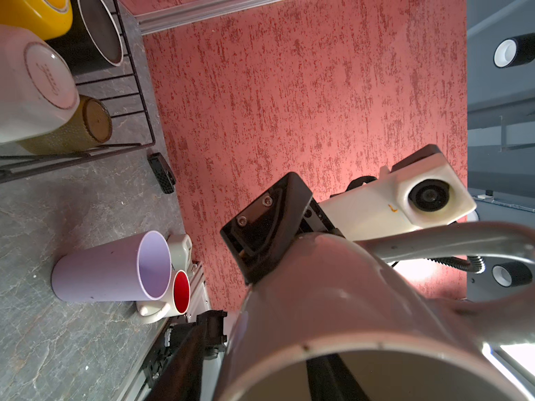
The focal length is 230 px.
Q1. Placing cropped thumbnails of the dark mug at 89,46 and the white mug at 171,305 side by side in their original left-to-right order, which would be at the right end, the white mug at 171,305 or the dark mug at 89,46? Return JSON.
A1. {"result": "the white mug"}

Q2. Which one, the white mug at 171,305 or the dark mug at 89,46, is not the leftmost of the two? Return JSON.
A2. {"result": "the white mug"}

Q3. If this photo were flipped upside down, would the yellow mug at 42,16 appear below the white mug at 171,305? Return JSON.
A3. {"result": "yes"}

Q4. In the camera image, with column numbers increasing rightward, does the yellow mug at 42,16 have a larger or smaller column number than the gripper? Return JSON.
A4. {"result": "smaller"}

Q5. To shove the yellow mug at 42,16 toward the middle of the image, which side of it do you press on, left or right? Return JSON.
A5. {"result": "left"}

